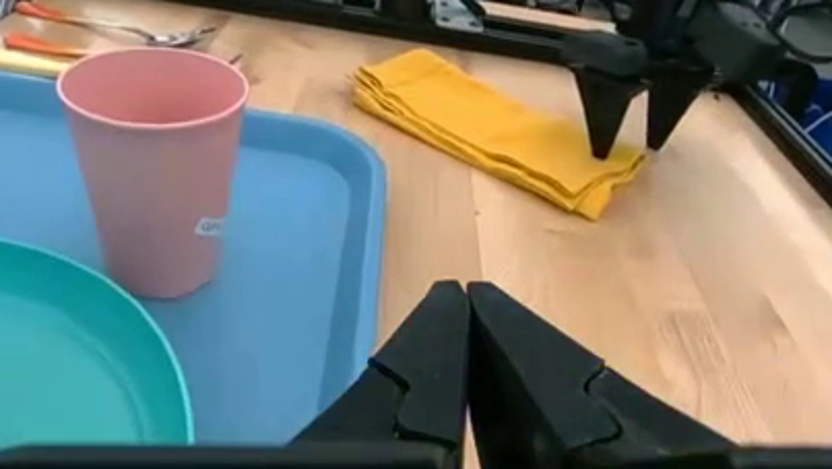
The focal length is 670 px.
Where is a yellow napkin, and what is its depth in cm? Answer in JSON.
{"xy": [523, 145], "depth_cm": 51.7}
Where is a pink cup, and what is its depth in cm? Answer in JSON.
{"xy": [151, 98], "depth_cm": 33.6}
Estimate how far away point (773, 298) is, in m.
0.42
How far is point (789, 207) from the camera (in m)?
0.53
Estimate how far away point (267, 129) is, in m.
0.47
